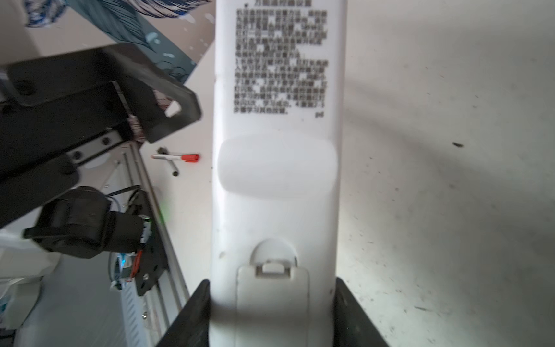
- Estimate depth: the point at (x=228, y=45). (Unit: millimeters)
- 74 millimeters
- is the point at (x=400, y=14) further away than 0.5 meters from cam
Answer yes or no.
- No
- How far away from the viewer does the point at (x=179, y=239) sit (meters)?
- 0.361 meters
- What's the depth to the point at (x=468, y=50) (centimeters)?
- 21.6 centimeters
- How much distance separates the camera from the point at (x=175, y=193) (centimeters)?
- 40.8 centimeters
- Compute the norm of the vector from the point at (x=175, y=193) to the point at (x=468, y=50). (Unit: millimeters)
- 453 millimeters
